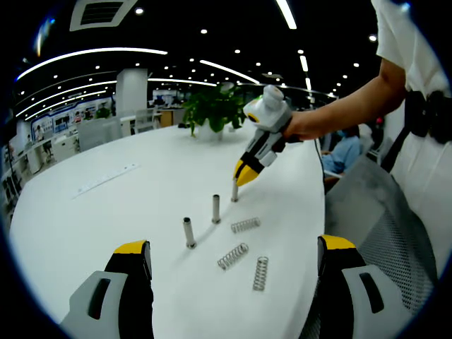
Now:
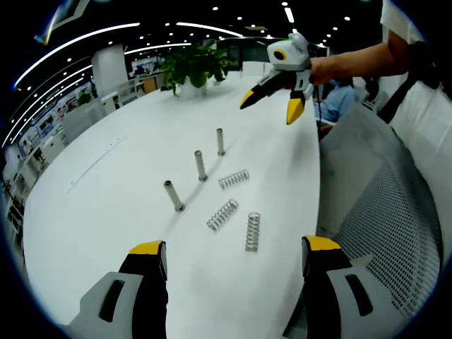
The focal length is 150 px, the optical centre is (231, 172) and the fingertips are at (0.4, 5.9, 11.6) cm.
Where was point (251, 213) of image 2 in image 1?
[260, 257]
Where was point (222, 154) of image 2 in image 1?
[235, 201]
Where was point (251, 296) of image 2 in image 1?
[255, 331]
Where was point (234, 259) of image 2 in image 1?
[242, 297]
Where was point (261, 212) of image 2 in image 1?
[269, 257]
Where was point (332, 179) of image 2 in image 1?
[334, 229]
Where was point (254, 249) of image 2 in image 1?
[261, 289]
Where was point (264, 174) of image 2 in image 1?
[273, 223]
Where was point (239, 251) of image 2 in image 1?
[247, 290]
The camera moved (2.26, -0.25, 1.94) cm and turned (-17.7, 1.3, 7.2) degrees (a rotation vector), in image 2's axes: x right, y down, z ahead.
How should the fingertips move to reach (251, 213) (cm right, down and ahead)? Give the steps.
In image 1: (260, 257)
Lens distortion: too large to triangulate
Depth by eye ≈ 20.6 cm
Right of the camera ≈ 2.8 cm
Down from the camera ≈ 5.8 cm
From the fingertips = (right, down, depth) − fingertips = (2.8, 5.8, 20.6) − (0.4, 5.9, 11.6) = (2.4, -0.1, 9.0) cm
Between the fingers? no
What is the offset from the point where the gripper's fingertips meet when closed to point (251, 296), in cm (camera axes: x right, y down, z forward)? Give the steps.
In image 1: (255, 331)
Lens distortion: too large to triangulate
Depth by eye ≈ 12.9 cm
Right of the camera ≈ 2.4 cm
Down from the camera ≈ 14.5 cm
From the fingertips = (right, down, depth) − fingertips = (2.4, 14.5, 12.9) − (0.4, 5.9, 11.6) = (2.0, 8.6, 1.3) cm
Between the fingers? no
